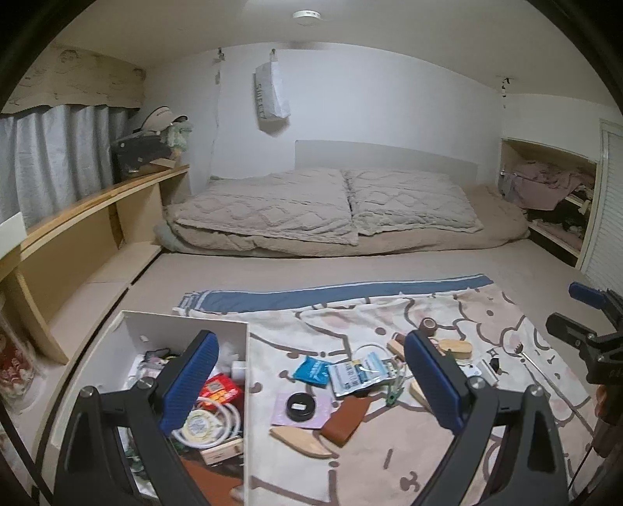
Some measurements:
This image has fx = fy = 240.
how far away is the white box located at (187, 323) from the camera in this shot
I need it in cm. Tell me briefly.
Depth: 37.5 cm.
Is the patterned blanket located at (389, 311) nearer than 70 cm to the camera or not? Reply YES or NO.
YES
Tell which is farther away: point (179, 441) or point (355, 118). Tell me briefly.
Point (355, 118) is the more distant one.
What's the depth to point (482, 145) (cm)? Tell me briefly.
Depth: 109.5 cm.
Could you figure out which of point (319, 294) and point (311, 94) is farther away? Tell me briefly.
That would be point (311, 94).
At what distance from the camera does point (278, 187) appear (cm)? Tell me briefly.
It's about 94.9 cm away.
